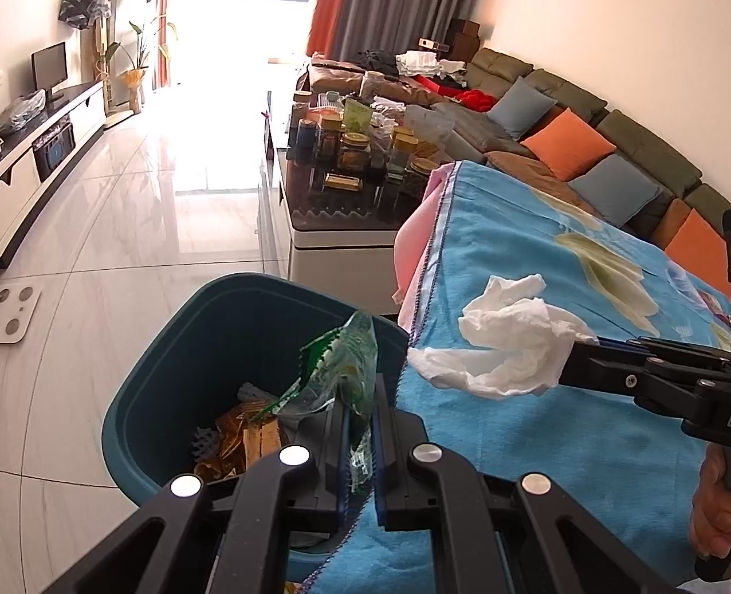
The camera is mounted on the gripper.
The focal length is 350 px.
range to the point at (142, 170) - 1.554m
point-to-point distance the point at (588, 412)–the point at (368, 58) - 2.939m
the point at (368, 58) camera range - 2.349m
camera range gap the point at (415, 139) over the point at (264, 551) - 0.891m
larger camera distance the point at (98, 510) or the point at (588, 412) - the point at (98, 510)
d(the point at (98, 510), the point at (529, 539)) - 0.937m
